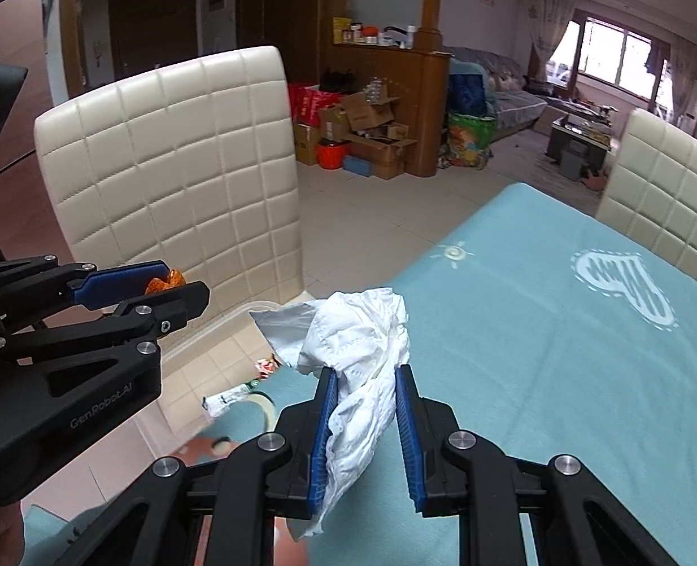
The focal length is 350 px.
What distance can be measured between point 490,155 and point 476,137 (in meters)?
0.520

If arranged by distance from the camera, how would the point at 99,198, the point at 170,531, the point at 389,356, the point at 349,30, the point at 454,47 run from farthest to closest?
the point at 454,47 > the point at 349,30 > the point at 99,198 > the point at 389,356 > the point at 170,531

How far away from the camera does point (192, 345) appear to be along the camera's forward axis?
23.55 inches

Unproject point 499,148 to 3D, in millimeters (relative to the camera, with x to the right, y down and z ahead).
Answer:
(1412, -1285, 2903)

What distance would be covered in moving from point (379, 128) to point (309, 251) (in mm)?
1056

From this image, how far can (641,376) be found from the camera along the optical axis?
230 mm

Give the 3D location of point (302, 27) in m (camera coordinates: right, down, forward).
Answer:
(-0.372, -1.924, 2.091)

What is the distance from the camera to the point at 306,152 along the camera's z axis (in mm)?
2364

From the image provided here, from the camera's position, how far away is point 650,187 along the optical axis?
42.8 cm

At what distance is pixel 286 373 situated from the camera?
251 mm

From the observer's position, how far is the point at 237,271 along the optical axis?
0.598 metres

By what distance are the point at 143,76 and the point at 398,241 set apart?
1.455m

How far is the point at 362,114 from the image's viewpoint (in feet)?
6.666

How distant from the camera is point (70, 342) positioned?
84mm

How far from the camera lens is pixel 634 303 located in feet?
0.987

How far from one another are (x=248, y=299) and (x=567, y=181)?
291.1 cm

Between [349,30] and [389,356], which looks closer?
[389,356]

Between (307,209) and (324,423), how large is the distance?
1.913 meters

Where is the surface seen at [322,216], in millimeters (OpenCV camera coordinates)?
(-144, -359, 1869)

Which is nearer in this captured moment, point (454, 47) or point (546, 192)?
point (546, 192)

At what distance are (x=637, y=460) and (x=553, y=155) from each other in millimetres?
3304

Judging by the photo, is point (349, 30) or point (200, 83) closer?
point (200, 83)

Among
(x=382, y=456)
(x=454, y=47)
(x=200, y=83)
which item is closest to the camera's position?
(x=382, y=456)
